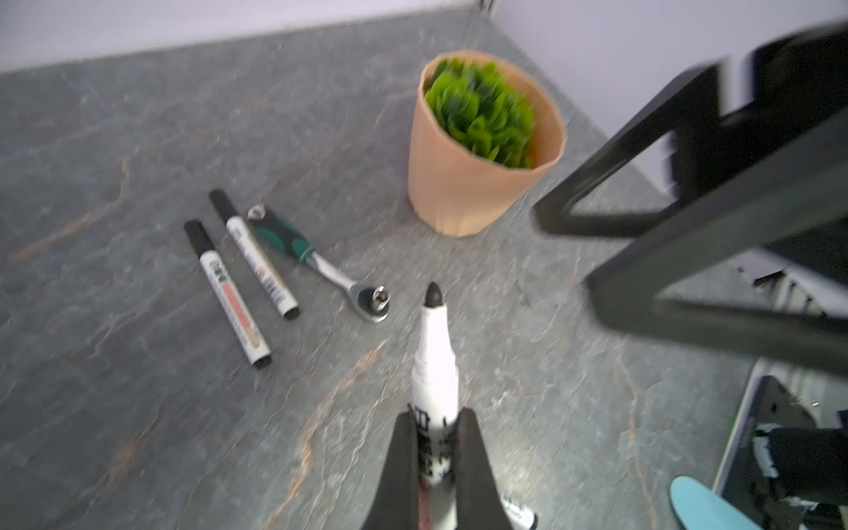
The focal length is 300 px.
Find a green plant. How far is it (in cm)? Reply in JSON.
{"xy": [484, 115], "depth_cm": 25.5}
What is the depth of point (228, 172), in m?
0.300
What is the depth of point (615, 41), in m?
0.495
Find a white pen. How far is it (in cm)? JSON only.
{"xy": [284, 300], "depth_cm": 25.1}
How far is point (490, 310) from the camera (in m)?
0.314
